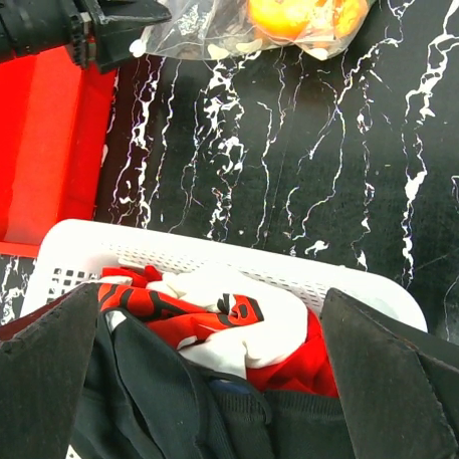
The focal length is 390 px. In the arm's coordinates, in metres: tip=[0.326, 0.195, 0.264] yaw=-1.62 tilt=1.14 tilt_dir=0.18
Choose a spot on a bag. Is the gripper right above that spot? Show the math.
Bag: pixel (215, 31)
Going straight down, the gripper lands at: (304, 313)
Offset right in the picture ≈ -0.077 m
Offset up in the picture ≈ 0.286 m
Picture right, in the arm's axes = (cos(yaw), sin(yaw)) = (cos(-1.62), sin(-1.62)) = (-0.049, -0.999)
Picture up, in the arm's axes = (-sin(yaw), cos(yaw)) = (0.999, -0.049)
Move = offset right · picture right + offset up · picture up = -0.077 · (-0.049, -0.999) + 0.286 · (0.999, -0.049) = (0.289, 0.063) m
New position = tip + move = (0.326, 0.195) + (0.289, 0.063) = (0.615, 0.258) m
Length of the move = √(0.289² + 0.063²) = 0.296 m
Lined up (within 0.02 m)? 0.296 ≥ 0.02, so no
